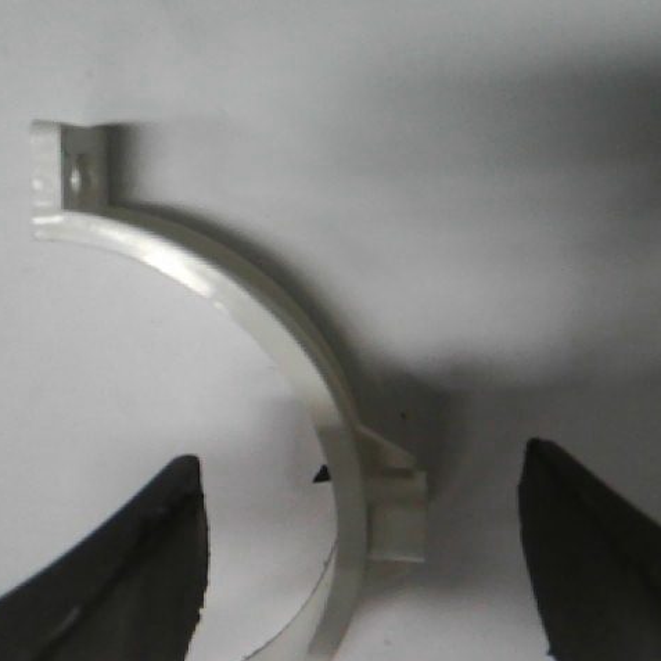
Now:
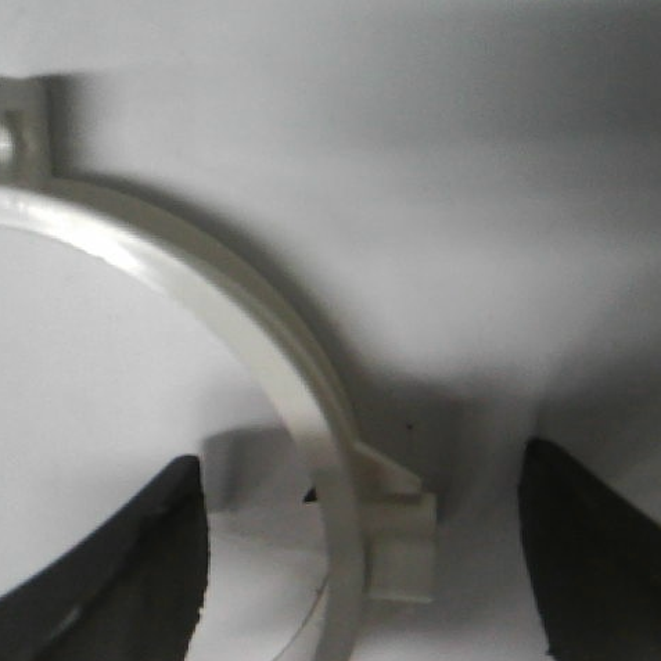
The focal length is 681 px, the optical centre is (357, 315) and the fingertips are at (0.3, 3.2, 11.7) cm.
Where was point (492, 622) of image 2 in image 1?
[482, 586]
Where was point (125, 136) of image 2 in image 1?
[170, 173]
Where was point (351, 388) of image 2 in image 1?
[352, 381]
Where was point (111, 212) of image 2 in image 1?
[163, 233]
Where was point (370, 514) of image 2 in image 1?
[371, 486]
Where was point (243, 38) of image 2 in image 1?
[271, 94]
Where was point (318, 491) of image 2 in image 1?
[328, 469]
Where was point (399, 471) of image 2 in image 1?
[396, 450]
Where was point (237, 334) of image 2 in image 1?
[266, 331]
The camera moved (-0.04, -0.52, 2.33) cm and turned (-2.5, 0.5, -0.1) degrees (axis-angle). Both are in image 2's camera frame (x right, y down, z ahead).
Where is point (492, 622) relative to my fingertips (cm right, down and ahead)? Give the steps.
Same point in image 1: (482, 586)
Lens distortion: small
With the camera's turn undone = (482, 586) rotated by (2.5, -0.5, 0.1) degrees = (473, 552)
Parallax in y = 552 - 622 = -70 px
Pixels from centre = 552 - 315 = 237 px
Depth = (focal length * move down - pixels from centre * move ahead) / parallax = (681 * (-0.52) - 237 * 2.33) / (-70) = (-354.12 - 552.21) / (-70) = -906.33 / (-70) = 12.9 cm
Right of the camera = (x - centre x) * depth / focal length = (492 - 357) * 12.9 / 681 = 2.6 cm
Down from the camera = (y - centre y) * depth / focal length = (622 - 315) * 12.9 / 681 = 5.8 cm
From the fingertips = (right, down, depth) - fingertips = (2.6, 5.8, 12.9) - (0.3, 3.2, 11.7) = (2.3, 2.6, 1.2) cm
Would closing now pinch that exact spot? no
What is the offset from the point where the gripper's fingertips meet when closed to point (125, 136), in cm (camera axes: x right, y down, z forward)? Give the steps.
Same point in image 1: (170, 173)
Lens distortion: small
With the camera's turn undone = (170, 173) rotated by (2.5, -0.5, 0.1) degrees = (162, 141)
Parallax in x = 162 - 125 = 37 px
Pixels from centre = 162 - 357 = -195 px
Depth = (focal length * move right - pixels from centre * move ahead) / parallax = (681 * (-0.04) - (-195) * 2.33) / 37 = (-27.24 - (-454.35)) / 37 = 427.11 / 37 = 11.5 cm
Right of the camera = (x - centre x) * depth / focal length = (125 - 357) * 11.5 / 681 = -3.9 cm
Down from the camera = (y - centre y) * depth / focal length = (136 - 315) * 11.5 / 681 = -3.0 cm
From the fingertips = (right, down, depth) - fingertips = (-3.9, -3.0, 11.5) - (0.3, 3.2, 11.7) = (-4.2, -6.2, -0.2) cm
Would closing now pinch that exact spot? no
